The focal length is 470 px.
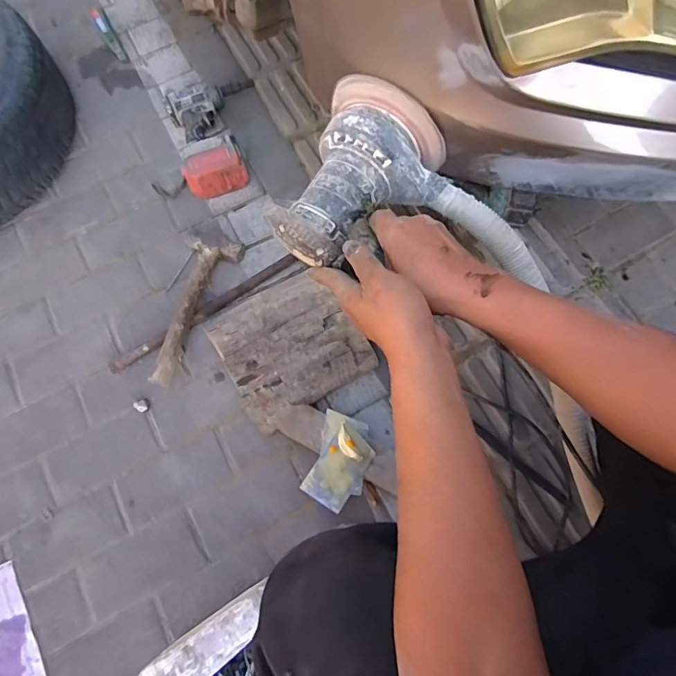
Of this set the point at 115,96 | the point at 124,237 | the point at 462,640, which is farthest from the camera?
the point at 115,96

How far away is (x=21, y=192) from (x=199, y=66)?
19.53 inches

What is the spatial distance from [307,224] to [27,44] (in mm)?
860

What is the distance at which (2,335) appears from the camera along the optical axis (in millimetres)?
897

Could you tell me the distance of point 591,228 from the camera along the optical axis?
94.4 centimetres

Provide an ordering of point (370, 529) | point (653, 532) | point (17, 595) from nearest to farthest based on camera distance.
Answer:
point (370, 529)
point (653, 532)
point (17, 595)

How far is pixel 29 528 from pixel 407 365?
0.772m

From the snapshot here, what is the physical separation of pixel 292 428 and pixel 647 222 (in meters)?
0.817

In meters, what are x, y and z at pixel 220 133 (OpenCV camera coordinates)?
(-0.258, -0.451, 1.029)

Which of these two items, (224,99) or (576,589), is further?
(224,99)

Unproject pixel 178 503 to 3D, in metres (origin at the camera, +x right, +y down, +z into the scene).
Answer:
(-0.275, 0.285, 0.806)

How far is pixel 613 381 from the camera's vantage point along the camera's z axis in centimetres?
36.2

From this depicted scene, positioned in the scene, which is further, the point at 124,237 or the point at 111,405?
the point at 124,237

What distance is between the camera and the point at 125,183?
1.010 metres

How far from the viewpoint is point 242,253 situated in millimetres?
933

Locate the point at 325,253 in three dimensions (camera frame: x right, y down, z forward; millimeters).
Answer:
(-13, -88, 487)

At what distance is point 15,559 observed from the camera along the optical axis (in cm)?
79.2

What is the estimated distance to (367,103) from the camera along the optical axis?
0.497 meters

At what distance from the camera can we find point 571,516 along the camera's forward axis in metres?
0.781

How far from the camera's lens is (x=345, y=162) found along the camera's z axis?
49.5 centimetres

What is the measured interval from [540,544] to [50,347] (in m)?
0.947

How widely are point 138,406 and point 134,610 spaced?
33.4cm

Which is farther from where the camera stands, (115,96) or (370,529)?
(115,96)
